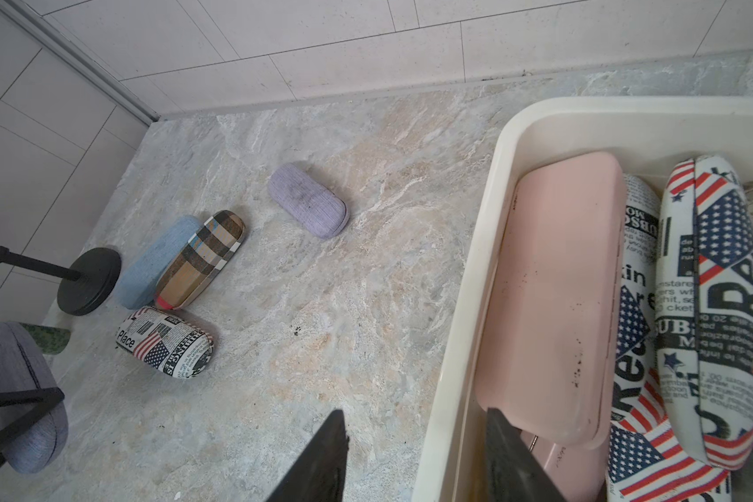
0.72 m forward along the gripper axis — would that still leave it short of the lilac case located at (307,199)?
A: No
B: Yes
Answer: A
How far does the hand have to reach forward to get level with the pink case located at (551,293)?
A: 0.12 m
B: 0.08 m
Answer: B
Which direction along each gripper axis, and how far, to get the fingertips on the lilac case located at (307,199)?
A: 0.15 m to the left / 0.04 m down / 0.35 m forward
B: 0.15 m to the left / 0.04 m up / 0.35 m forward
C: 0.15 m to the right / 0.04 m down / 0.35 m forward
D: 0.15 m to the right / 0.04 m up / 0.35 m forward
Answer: A
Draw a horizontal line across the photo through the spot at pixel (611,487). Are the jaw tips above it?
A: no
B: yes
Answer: B
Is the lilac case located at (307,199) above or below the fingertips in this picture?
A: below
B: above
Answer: B
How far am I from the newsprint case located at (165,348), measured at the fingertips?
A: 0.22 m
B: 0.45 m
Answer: B
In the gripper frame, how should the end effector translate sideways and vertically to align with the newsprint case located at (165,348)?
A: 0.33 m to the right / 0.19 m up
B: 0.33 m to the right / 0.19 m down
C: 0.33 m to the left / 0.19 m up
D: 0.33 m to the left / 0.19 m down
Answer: D
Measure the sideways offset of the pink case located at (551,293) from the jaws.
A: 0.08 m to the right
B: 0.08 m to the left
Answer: A
